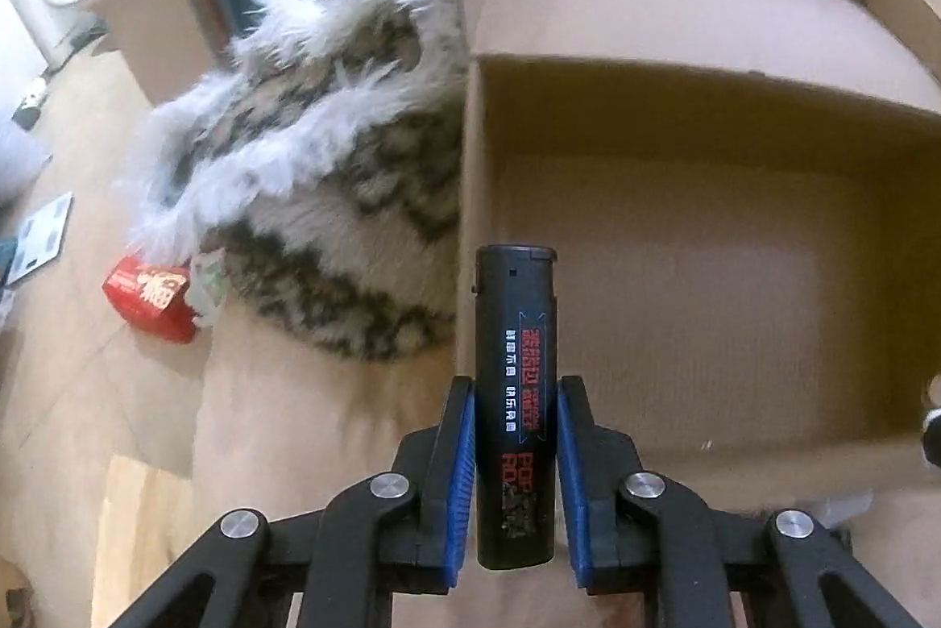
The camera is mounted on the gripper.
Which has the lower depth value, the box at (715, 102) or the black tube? Should be the black tube.
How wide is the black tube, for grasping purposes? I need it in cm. Around 1.8 centimetres across.
